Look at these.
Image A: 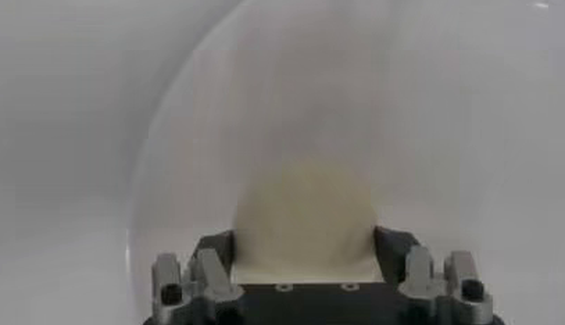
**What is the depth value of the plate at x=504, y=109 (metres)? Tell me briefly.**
Around 0.267 metres.

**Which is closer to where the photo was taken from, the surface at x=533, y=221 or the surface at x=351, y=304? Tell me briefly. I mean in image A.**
The surface at x=351, y=304, it seems.

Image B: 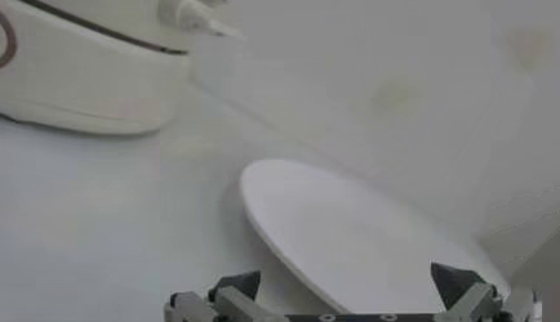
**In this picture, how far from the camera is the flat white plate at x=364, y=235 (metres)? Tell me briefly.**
About 0.446 metres from the camera.

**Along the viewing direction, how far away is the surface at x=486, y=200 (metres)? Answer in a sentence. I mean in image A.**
I'd estimate 0.274 metres.

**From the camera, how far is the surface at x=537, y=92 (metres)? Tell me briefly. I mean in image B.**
Roughly 0.671 metres from the viewpoint.

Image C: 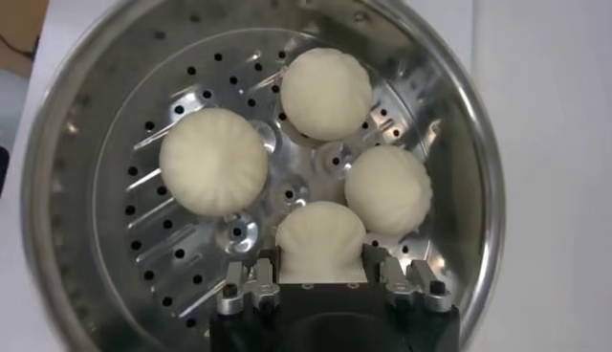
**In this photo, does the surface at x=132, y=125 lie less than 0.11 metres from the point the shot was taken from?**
No

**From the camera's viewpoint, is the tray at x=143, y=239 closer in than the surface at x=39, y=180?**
No

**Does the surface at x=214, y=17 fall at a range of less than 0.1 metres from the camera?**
No

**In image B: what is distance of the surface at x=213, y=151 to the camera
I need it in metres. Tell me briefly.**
Maybe 0.490 metres.

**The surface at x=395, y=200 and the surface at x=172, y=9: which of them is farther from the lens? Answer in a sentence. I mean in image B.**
The surface at x=395, y=200 is further.

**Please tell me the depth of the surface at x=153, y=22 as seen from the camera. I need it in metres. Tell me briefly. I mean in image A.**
About 0.239 metres from the camera.

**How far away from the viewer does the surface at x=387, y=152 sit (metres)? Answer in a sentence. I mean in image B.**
The depth is 0.723 metres.

